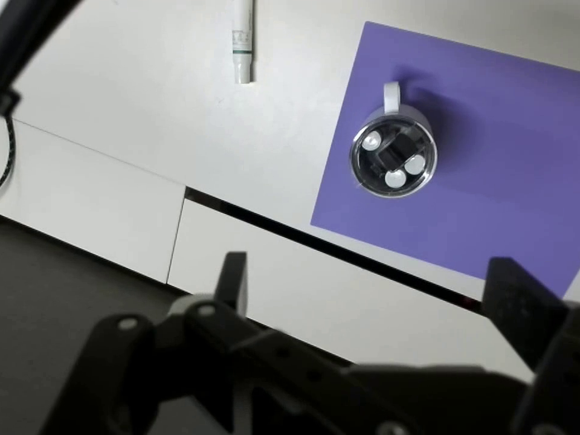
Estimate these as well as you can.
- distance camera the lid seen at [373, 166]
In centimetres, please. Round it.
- ~46 centimetres
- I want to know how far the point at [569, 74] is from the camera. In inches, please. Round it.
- ~19 inches
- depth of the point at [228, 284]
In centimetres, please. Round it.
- ~13 centimetres
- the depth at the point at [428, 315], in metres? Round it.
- ~0.61 metres
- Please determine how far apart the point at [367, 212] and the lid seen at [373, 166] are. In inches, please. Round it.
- ~5 inches
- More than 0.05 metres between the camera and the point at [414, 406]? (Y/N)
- Y
